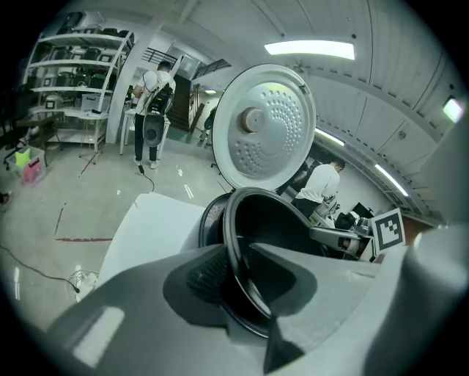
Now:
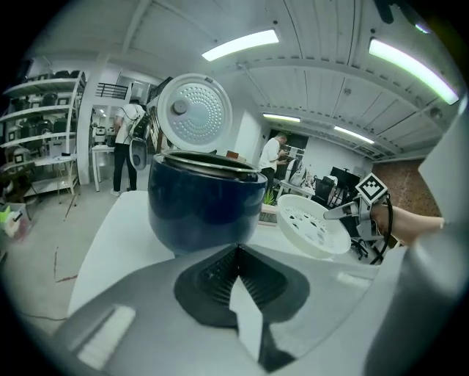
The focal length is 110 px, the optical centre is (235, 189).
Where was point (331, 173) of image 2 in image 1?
[354, 209]
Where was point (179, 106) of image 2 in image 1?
[254, 119]
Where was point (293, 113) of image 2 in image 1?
[339, 134]
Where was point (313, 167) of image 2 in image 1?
[339, 194]
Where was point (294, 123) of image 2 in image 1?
[337, 144]
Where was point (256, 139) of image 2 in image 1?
hidden
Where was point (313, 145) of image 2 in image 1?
[346, 173]
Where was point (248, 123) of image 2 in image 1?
hidden
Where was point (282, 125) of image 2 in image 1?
[323, 142]
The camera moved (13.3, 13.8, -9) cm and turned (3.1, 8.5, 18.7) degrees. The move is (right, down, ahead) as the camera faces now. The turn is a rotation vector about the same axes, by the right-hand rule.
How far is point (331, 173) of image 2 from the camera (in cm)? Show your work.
Same point in image 1: (354, 209)
Lens distortion: too large to triangulate
Estimated depth ≈ 354.3 cm
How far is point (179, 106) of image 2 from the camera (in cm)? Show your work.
Same point in image 1: (254, 119)
Lens distortion: too large to triangulate
Estimated depth ≈ 26.0 cm
